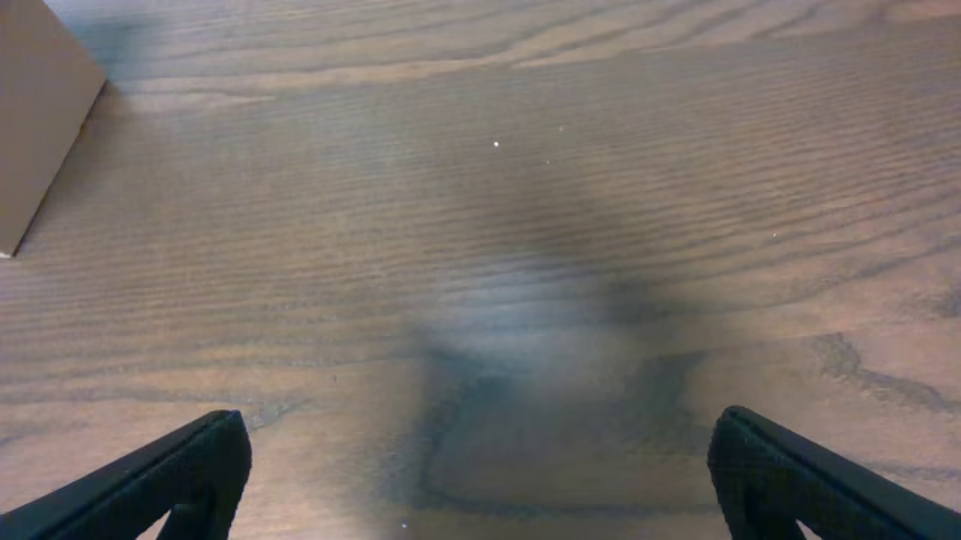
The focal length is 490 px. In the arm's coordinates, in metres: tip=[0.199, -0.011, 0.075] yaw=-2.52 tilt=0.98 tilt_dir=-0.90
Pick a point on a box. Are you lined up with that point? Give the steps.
Box: pixel (51, 74)
Spot straight below the gripper: (493, 499)
Error right in the picture ~ -0.234 m
Error up in the picture ~ 0.202 m
Picture right, in the arm's axes = (cos(yaw), sin(yaw)) = (cos(-2.52), sin(-2.52)) = (-0.813, -0.582)
Picture up, in the arm's axes = (-sin(yaw), cos(yaw)) = (0.582, -0.813)
Move = error right * picture right + error up * picture up = -0.234 * (-0.813, -0.582) + 0.202 * (0.582, -0.813) = (0.308, -0.028) m
Target = tip + move = (0.199, -0.011) + (0.308, -0.028) = (0.507, -0.039) m
Length of the move = sqrt(0.308**2 + (-0.028)**2) = 0.309 m
Lined up (within 0.02 m)? 0.309 >= 0.02, so no
